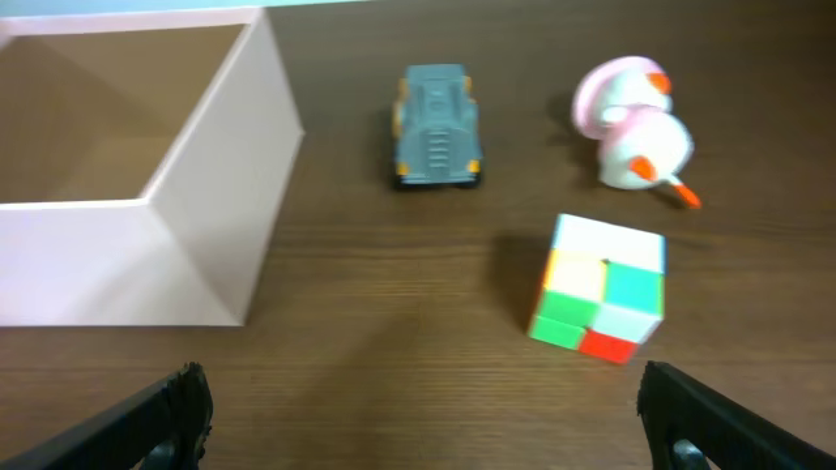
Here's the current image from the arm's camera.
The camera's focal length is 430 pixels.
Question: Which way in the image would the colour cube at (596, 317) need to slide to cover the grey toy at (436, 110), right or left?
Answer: Left.

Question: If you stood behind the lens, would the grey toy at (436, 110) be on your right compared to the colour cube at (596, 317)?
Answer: No.

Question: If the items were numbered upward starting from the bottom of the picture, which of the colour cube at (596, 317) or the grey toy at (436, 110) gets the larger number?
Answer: The grey toy.

